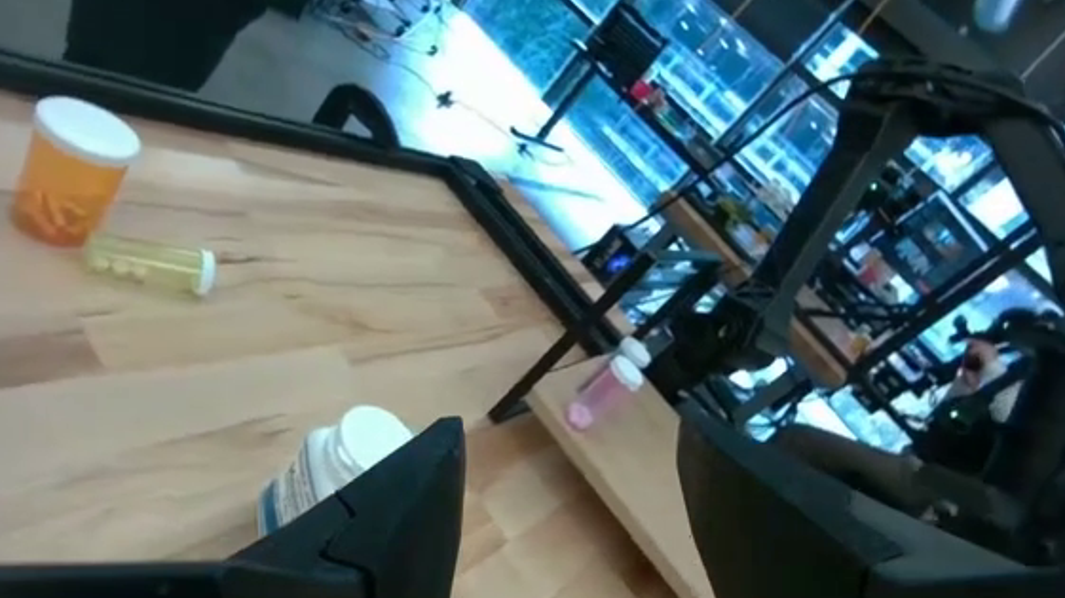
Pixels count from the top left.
A vertical line starts at the photo's centre and slides sideways. To reach a side edge without ever crossing the orange vial @ (84, 147), which way should it slide, left or right?
Right.
Panning which way, left or right, would carry the orange vial @ (84, 147) out of view before it ever reaches the centre?
Right.
Turn the image upside down: which of the orange vial @ (84, 147) or the yellow vial @ (143, 262) would now appear lower?
The orange vial.
